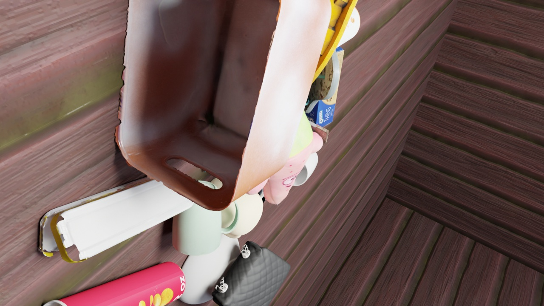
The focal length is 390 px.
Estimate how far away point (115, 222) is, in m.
0.486
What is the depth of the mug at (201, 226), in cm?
65.6
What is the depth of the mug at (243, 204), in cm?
74.3
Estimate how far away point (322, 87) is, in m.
0.861
